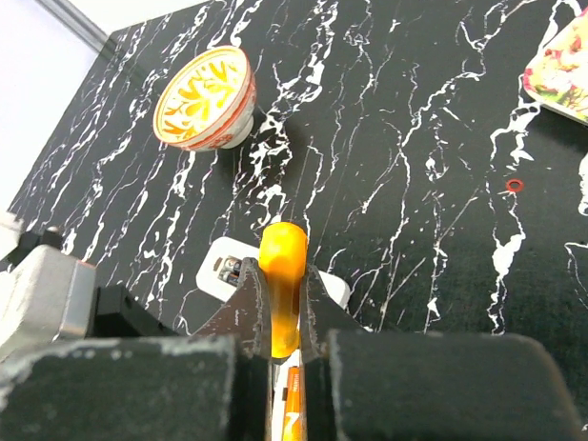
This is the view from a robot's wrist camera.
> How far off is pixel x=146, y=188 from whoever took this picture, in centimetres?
43.9
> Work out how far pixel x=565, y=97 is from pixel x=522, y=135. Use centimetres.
3.4
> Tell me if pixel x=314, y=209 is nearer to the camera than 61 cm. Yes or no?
yes
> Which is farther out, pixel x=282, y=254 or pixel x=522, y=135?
pixel x=522, y=135
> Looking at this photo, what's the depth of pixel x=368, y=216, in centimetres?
27.9
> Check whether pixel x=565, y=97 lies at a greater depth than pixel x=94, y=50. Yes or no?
no
